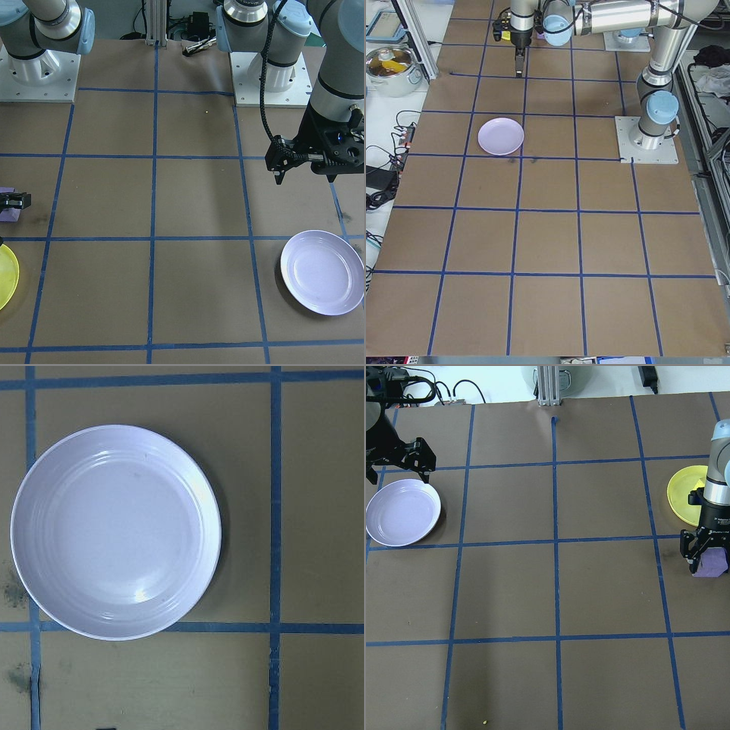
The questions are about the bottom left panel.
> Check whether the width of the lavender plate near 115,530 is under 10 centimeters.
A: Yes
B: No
B
